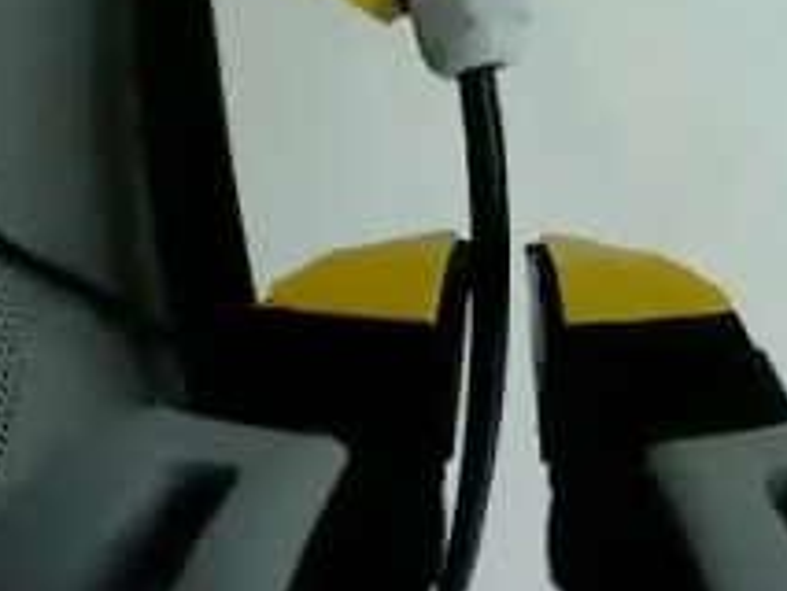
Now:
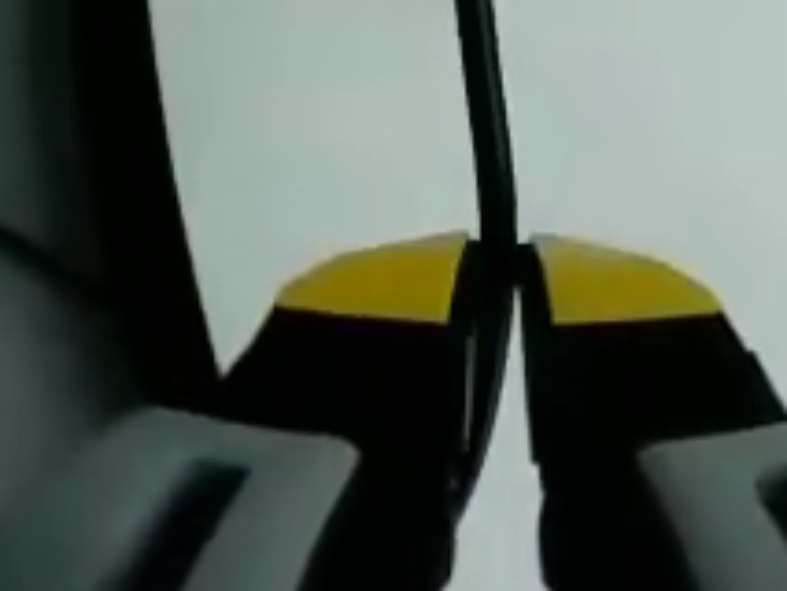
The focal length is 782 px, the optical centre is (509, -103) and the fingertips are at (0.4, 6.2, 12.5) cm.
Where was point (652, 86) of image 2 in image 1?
[709, 123]
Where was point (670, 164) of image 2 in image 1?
[726, 198]
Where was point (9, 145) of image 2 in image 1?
[71, 186]
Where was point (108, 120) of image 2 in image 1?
[170, 163]
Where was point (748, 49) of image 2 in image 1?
out of view
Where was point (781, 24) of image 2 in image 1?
out of view
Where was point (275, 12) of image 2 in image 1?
[341, 53]
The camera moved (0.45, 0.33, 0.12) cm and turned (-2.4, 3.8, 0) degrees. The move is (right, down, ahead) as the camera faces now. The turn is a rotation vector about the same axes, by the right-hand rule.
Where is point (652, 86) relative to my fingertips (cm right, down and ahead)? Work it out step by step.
In image 1: (709, 123)
Lens distortion: too large to triangulate
Depth ≈ 30.0 cm
Right of the camera ≈ 5.7 cm
Down from the camera ≈ 7.5 cm
Offset = (right, down, depth) − fingertips = (5.7, 7.5, 30.0) − (0.4, 6.2, 12.5) = (5.3, 1.3, 17.5) cm
If I closed now, would that point be between the fingertips? no
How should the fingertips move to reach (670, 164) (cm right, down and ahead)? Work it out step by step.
In image 1: (726, 198)
Lens distortion: too large to triangulate
Depth ≈ 28.3 cm
Right of the camera ≈ 6.2 cm
Down from the camera ≈ 10.2 cm
Offset = (right, down, depth) − fingertips = (6.2, 10.2, 28.3) − (0.4, 6.2, 12.5) = (5.8, 4.0, 15.8) cm
If I closed now, would that point be between the fingertips? no
